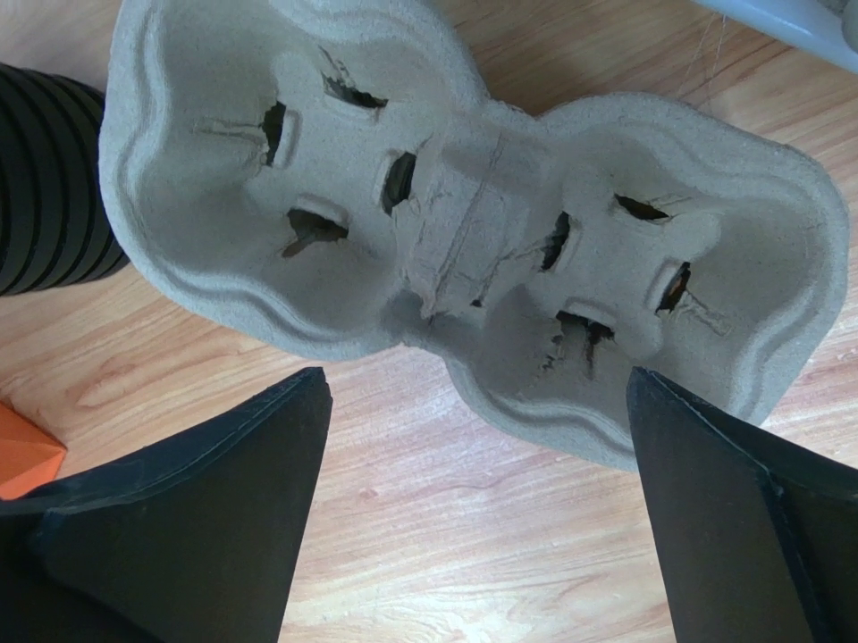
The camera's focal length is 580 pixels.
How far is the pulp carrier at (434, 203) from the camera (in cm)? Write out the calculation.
Real span ≈ 21.1 cm
Edge pixels: (106, 81), (815, 346)
Apparent span = √((815 − 106)² + (346 − 81)²) = 757 px
Depth = focal length × real span / apparent span = 580 × 21.1 / 757 = 16.2 cm
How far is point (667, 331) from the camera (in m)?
0.204
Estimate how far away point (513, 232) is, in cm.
15.9
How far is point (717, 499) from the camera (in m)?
0.094
